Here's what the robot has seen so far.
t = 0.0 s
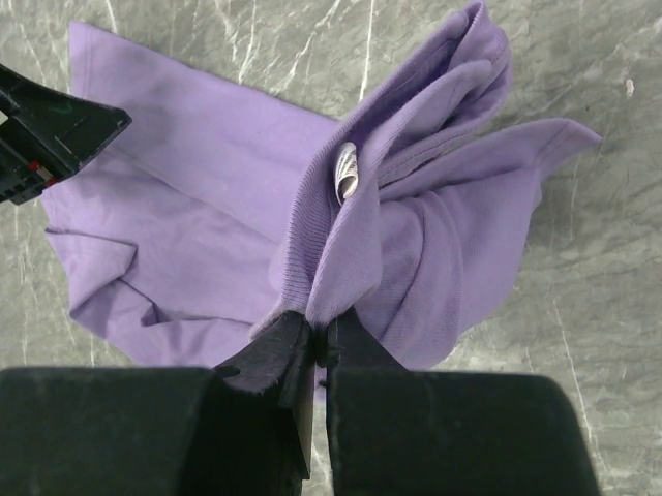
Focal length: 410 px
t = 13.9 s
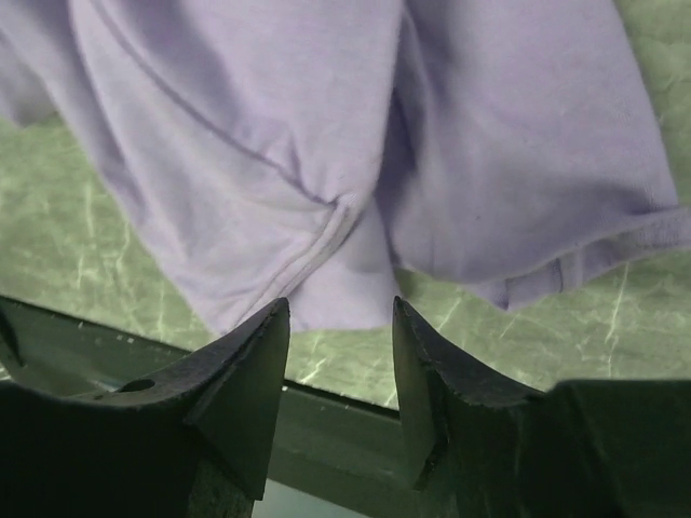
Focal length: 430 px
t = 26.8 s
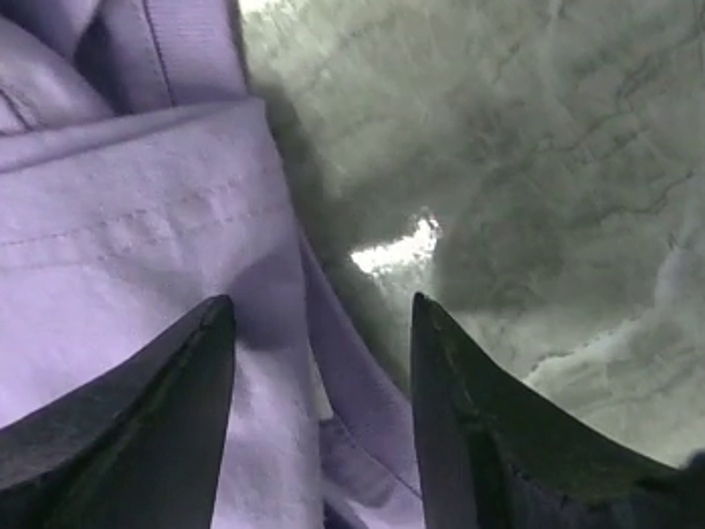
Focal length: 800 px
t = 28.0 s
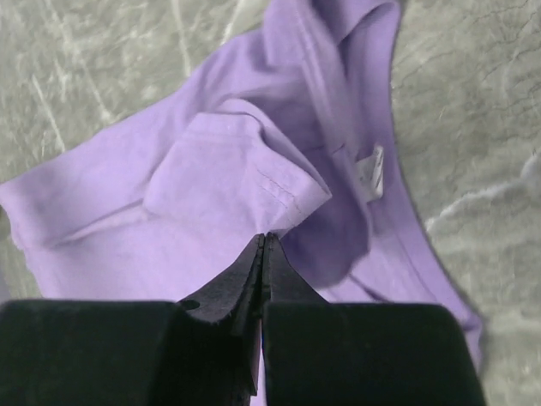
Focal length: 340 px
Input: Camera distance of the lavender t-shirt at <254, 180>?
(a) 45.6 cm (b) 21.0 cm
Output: (b) 21.0 cm
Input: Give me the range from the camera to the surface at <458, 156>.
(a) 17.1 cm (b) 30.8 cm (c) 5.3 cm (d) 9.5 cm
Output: (a) 17.1 cm
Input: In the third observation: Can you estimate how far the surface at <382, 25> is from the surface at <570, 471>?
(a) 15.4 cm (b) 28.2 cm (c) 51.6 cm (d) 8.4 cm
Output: (d) 8.4 cm
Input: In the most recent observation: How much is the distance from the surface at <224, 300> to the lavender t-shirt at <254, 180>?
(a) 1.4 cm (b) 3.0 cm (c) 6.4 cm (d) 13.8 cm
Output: (d) 13.8 cm
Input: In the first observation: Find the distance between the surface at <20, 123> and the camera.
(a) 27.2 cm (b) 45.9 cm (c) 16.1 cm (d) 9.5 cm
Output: (a) 27.2 cm
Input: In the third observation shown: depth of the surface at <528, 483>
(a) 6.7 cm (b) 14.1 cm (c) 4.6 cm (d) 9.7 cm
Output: (a) 6.7 cm
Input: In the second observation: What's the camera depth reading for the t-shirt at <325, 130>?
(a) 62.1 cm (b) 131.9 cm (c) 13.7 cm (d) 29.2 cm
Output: (c) 13.7 cm
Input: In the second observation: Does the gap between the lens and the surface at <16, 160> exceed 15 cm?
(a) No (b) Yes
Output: (b) Yes
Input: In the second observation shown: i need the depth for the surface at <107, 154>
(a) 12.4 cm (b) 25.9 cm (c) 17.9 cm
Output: (c) 17.9 cm
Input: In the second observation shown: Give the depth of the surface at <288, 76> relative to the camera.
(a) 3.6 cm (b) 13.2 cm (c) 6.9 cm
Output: (b) 13.2 cm
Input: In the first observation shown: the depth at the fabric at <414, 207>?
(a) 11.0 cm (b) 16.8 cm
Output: (b) 16.8 cm
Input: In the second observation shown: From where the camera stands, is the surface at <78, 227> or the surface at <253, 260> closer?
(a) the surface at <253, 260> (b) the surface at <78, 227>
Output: (a) the surface at <253, 260>
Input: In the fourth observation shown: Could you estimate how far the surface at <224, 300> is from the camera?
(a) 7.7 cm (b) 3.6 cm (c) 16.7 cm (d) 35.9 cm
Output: (a) 7.7 cm
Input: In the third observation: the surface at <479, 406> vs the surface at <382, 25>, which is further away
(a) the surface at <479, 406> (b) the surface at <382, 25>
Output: (b) the surface at <382, 25>
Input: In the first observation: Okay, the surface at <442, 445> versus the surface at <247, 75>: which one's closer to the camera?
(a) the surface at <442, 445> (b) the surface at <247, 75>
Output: (a) the surface at <442, 445>
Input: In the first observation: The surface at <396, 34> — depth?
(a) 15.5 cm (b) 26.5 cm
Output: (b) 26.5 cm
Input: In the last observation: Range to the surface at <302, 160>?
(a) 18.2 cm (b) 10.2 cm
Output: (a) 18.2 cm
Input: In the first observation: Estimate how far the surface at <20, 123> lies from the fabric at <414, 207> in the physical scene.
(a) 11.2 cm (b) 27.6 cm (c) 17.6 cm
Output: (b) 27.6 cm
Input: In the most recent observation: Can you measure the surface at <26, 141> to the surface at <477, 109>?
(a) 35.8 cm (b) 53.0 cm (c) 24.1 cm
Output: (b) 53.0 cm
